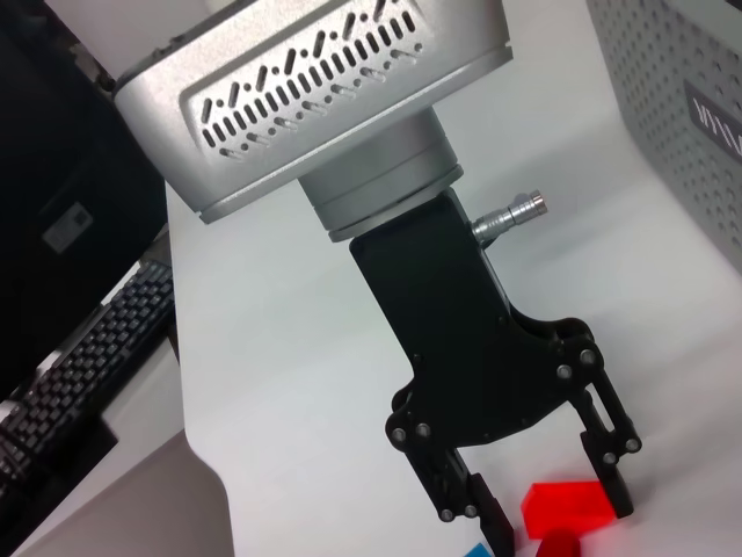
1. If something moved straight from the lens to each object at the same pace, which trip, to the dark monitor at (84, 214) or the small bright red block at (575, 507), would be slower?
The dark monitor.
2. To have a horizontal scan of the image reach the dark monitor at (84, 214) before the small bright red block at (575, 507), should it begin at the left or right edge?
Left.
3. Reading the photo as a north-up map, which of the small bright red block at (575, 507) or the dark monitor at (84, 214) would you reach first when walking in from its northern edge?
The dark monitor.
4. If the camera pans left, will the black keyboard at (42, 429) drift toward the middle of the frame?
Yes.
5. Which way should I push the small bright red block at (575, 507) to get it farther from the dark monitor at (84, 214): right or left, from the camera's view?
Right.
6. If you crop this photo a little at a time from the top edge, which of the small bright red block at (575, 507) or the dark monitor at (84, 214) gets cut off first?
The dark monitor.
